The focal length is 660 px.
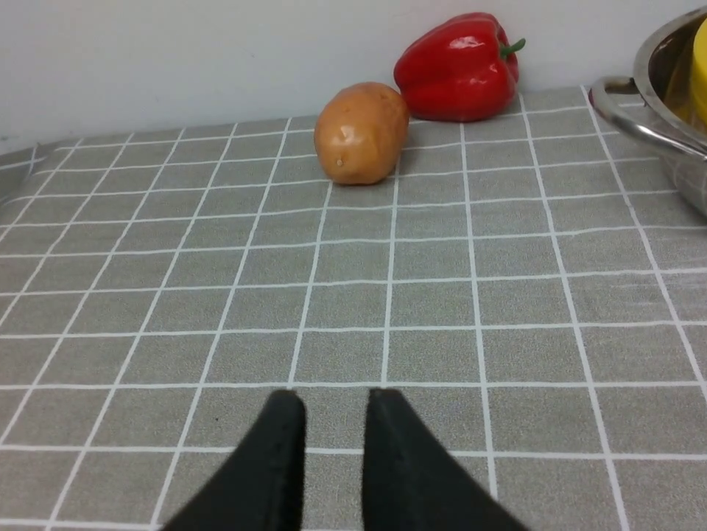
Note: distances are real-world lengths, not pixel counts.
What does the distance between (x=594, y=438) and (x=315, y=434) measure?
119 millimetres

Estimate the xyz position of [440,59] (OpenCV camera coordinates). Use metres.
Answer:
(0.062, -0.148, 0.484)

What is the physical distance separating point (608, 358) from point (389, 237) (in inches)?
5.78

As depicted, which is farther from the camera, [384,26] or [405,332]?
[384,26]

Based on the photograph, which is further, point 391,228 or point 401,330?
point 391,228

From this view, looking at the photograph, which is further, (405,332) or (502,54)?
(502,54)

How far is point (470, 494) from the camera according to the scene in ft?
0.270

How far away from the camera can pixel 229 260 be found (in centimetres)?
41.1

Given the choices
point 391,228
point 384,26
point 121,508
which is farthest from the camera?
point 384,26

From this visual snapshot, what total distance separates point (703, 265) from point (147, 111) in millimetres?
445

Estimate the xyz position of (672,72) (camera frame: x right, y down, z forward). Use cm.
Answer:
(19.0, -11.5, 41.1)

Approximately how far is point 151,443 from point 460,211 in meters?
0.232

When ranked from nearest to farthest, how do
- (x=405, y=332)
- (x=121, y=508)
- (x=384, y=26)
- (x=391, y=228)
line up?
(x=121, y=508)
(x=405, y=332)
(x=391, y=228)
(x=384, y=26)

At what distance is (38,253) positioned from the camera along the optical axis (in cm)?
44.4

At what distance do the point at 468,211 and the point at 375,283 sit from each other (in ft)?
0.286

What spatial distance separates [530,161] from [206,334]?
24.7 centimetres

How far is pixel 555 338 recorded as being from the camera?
13.05 inches

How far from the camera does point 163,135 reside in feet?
1.855

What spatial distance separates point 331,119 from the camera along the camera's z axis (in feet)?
1.439

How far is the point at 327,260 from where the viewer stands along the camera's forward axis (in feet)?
1.309

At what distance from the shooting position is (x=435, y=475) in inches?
3.38

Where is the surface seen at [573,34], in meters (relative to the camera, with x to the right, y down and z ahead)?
(0.165, -0.174, 0.516)

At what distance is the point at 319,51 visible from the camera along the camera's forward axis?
1.750ft
